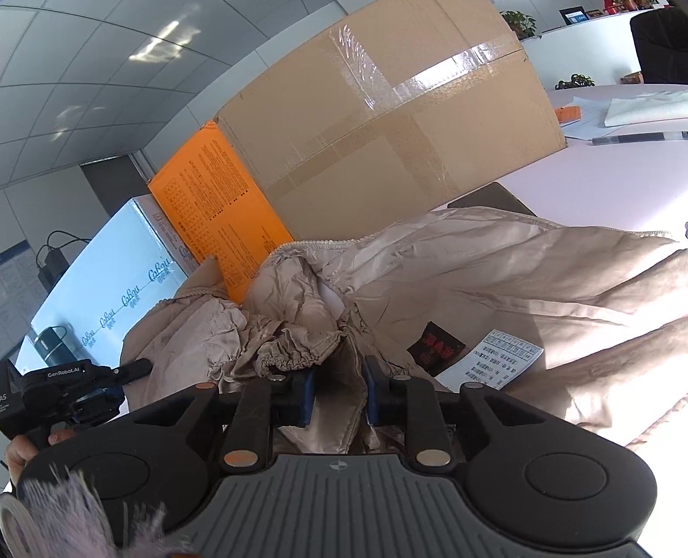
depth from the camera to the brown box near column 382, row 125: 37.3 centimetres.
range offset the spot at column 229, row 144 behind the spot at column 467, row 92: 10.7 centimetres.
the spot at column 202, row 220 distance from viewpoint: 51.3 centimetres.
